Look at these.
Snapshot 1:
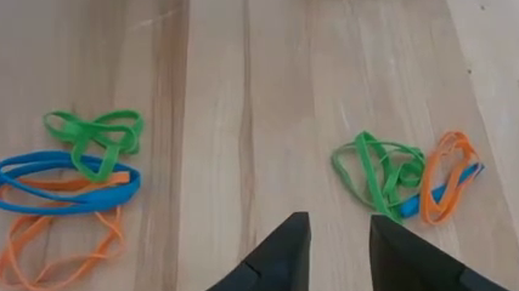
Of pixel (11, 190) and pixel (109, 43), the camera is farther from pixel (109, 43).
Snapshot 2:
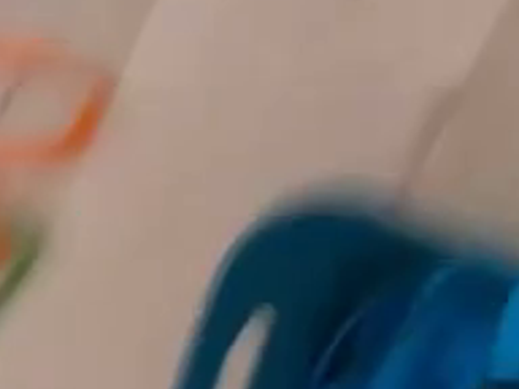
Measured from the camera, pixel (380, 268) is 0.202 m away.
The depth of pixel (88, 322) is 0.266 m.
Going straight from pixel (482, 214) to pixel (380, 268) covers 0.035 m.
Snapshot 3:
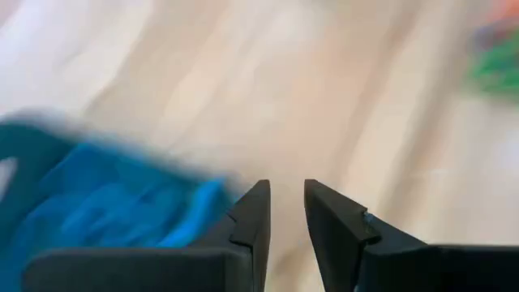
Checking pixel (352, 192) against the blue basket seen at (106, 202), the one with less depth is the blue basket seen at (106, 202).
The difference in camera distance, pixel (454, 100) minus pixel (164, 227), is 0.044 m.
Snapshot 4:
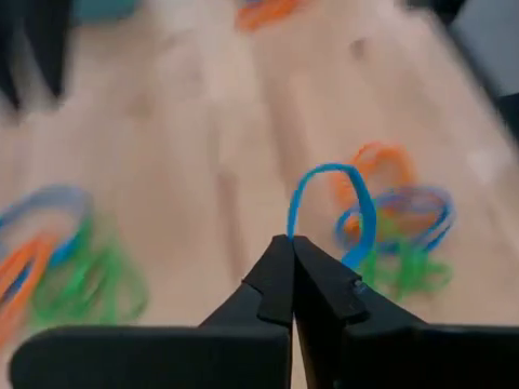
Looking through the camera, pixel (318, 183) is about 0.255 m away.
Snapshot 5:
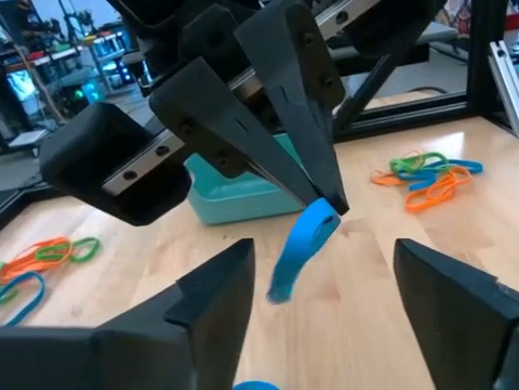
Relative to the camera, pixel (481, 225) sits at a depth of 0.305 m.
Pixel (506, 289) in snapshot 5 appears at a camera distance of 0.066 m.
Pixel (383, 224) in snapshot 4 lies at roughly 0.237 m from the camera.
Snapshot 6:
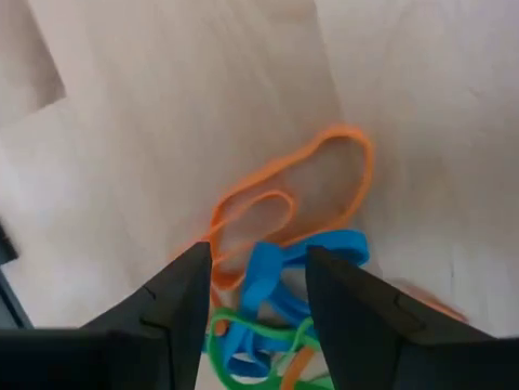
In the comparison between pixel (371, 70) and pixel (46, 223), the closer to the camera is pixel (371, 70).
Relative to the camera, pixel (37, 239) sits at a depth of 0.157 m.
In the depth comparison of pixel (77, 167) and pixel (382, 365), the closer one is pixel (382, 365).
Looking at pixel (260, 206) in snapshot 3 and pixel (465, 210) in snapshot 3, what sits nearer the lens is pixel (260, 206) in snapshot 3.
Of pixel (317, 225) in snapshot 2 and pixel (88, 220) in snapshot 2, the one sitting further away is pixel (88, 220) in snapshot 2.
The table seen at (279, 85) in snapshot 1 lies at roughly 0.298 m from the camera.
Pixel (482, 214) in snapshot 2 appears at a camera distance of 0.218 m.
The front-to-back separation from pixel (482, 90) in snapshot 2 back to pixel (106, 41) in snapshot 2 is 0.050 m.
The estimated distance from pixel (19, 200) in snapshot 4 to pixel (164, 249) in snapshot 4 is 0.114 m.
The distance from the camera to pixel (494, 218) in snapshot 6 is 0.107 m.
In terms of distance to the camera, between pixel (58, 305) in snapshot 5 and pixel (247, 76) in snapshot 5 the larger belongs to pixel (58, 305) in snapshot 5.
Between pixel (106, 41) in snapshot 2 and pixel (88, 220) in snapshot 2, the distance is 0.052 m.
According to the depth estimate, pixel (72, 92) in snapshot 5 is 4.348 m from the camera.
